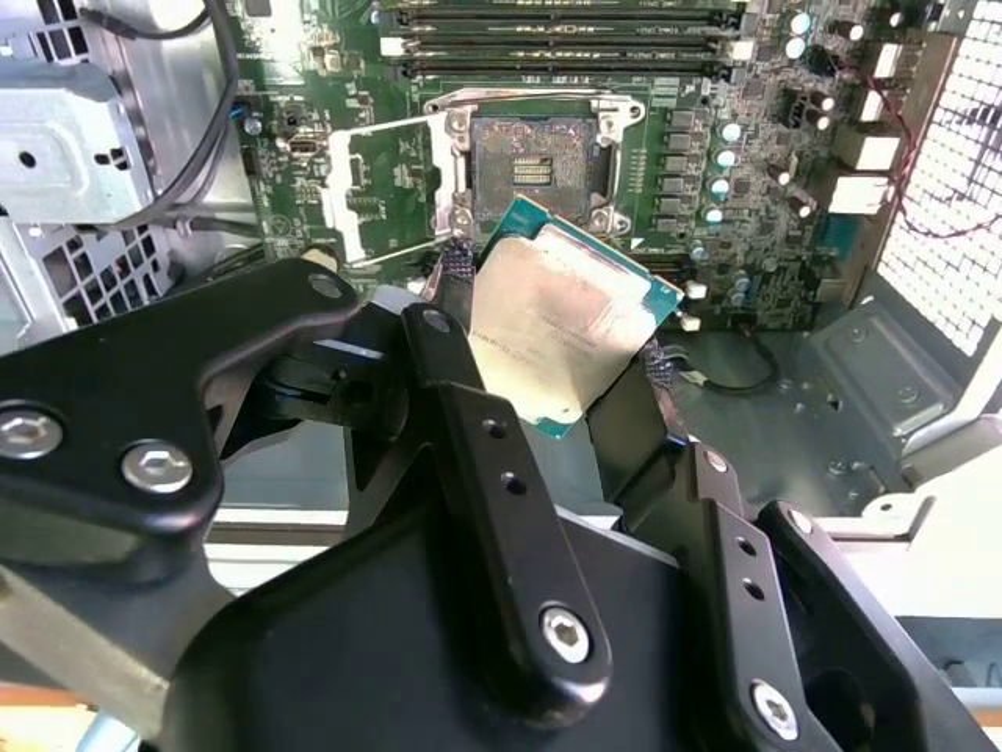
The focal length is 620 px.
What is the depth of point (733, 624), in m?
0.08
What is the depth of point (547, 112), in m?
0.29
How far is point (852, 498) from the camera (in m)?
0.24
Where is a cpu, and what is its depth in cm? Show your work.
Location: (567, 314)
Edge pixels: (476, 275), (624, 369)
Size in pixels = sqrt((624 - 476)**2 + (369 - 275)**2) = 175 px
Real size ~ 4.2 cm
Depth = focal length * real size / size in pixels = 620 * 4.2 / 175 = 14.9 cm
